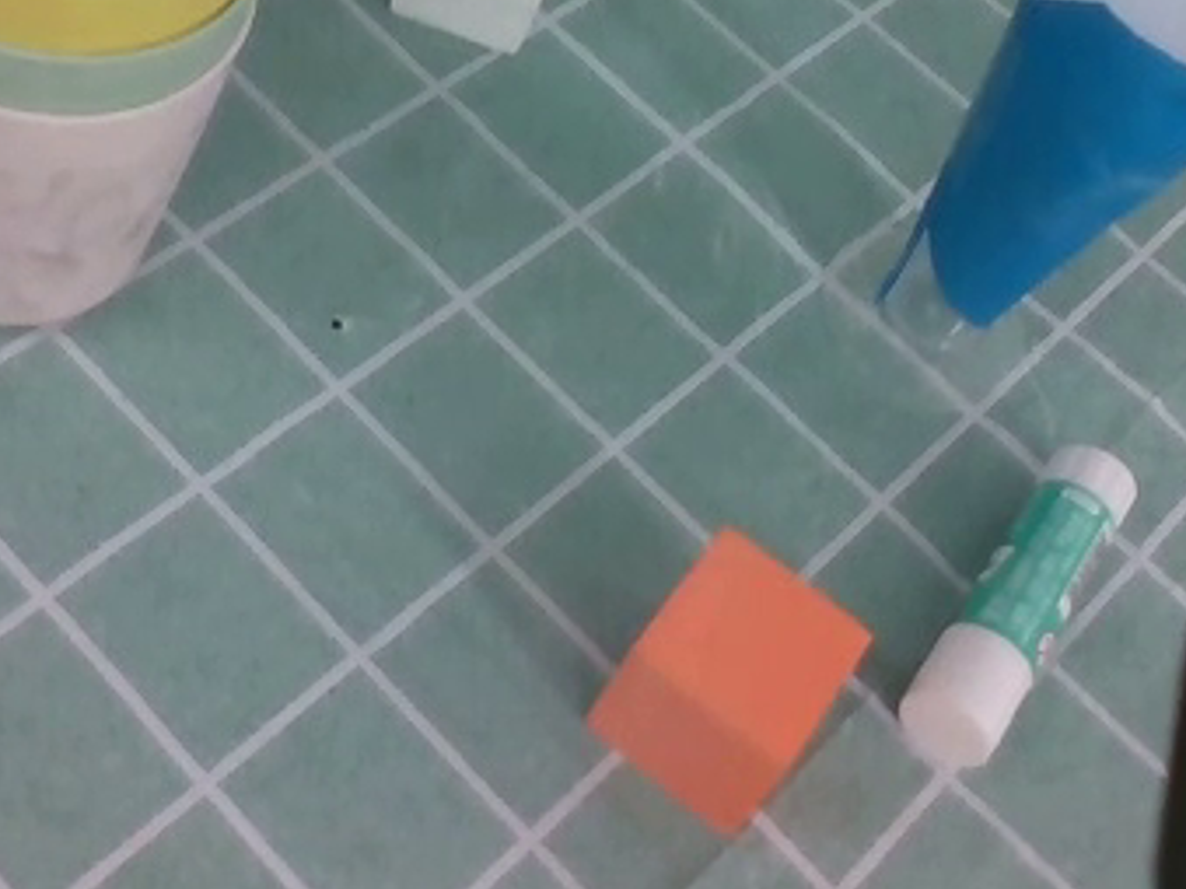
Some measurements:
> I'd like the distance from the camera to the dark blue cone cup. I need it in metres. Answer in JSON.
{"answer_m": 0.417}
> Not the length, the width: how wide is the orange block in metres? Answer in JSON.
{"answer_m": 0.036}
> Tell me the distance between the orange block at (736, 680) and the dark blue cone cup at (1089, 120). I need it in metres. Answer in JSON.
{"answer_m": 0.130}
